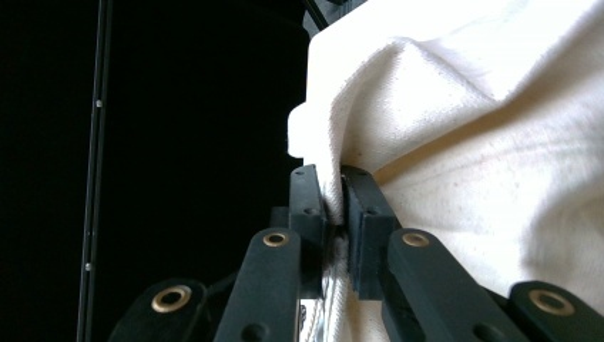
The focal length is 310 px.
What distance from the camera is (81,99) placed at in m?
0.980

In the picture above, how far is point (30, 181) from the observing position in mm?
918

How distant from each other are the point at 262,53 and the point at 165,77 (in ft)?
1.286

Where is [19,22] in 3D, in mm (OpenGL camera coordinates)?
(-835, 440, -913)

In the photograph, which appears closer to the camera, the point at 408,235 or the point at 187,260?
the point at 408,235

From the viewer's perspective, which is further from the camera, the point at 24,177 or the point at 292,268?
the point at 24,177

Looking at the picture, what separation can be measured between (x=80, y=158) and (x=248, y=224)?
60.0 cm

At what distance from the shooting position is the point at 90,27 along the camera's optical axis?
3.265ft

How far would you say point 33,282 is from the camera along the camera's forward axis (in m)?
0.916

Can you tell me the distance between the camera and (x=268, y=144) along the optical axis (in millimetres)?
1254

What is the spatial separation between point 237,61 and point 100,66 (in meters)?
0.461

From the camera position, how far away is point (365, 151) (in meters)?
0.123

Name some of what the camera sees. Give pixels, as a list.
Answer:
- cloth (485, 143)

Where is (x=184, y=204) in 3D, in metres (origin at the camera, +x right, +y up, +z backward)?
(-0.416, -0.120, -1.099)

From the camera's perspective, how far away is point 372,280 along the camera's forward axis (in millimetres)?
81

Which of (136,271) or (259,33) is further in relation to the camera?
(259,33)

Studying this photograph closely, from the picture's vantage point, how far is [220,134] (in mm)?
1165

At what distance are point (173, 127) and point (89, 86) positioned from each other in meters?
0.279
